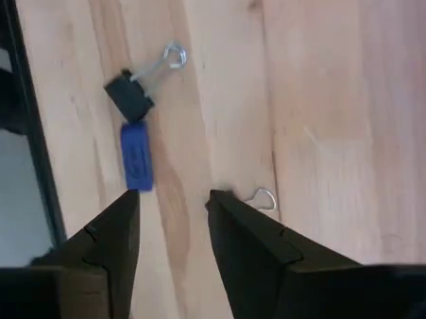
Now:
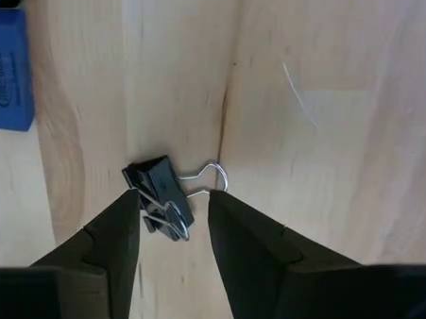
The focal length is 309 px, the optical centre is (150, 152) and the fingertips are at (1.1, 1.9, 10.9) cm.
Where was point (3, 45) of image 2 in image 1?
[135, 142]
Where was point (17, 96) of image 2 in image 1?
[144, 171]
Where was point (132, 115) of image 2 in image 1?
[215, 172]
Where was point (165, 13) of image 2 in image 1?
[228, 111]
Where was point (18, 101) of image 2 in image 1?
[145, 174]
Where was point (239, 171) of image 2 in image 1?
[291, 198]
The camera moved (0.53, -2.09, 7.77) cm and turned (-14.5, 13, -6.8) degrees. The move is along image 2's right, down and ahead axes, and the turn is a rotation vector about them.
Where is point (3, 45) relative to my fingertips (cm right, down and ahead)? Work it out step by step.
In image 1: (135, 142)
Lens distortion: small
Without the rotation = (135, 142) rotated by (14.5, -13, 6.8) degrees = (67, 53)
Parallax in x = 67 - 3 = 64 px
Pixels from centre = 67 - 150 = -83 px
Depth = (focal length * move right - pixels from centre * move ahead) / parallax = (309 * 0.53 - (-83) * 7.77) / 64 = (163.77 - (-644.91)) / 64 = 808.68 / 64 = 12.6 cm
Right of the camera = (x - centre x) * depth / focal length = (3 - 150) * 12.6 / 309 = -6.0 cm
Down from the camera = (y - centre y) * depth / focal length = (45 - 152) * 12.6 / 309 = -4.4 cm
Offset = (right, down, depth) - fingertips = (-6.0, -4.4, 12.6) - (1.1, 1.9, 10.9) = (-7.1, -6.3, 1.7) cm
Between the fingers? no
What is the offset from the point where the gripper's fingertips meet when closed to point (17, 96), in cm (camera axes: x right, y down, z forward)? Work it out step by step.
In image 1: (144, 171)
Lens distortion: small
Without the rotation = (144, 171) rotated by (14.5, -13, 6.8) degrees = (74, 86)
Parallax in x = 74 - 17 = 57 px
Pixels from centre = 74 - 150 = -76 px
Depth = (focal length * move right - pixels from centre * move ahead) / parallax = (309 * 0.53 - (-76) * 7.77) / 57 = (163.77 - (-590.52)) / 57 = 754.29 / 57 = 13.2 cm
Right of the camera = (x - centre x) * depth / focal length = (17 - 150) * 13.2 / 309 = -5.7 cm
Down from the camera = (y - centre y) * depth / focal length = (96 - 152) * 13.2 / 309 = -2.4 cm
Offset = (right, down, depth) - fingertips = (-5.7, -2.4, 13.2) - (1.1, 1.9, 10.9) = (-6.8, -4.3, 2.3) cm
Between the fingers? no
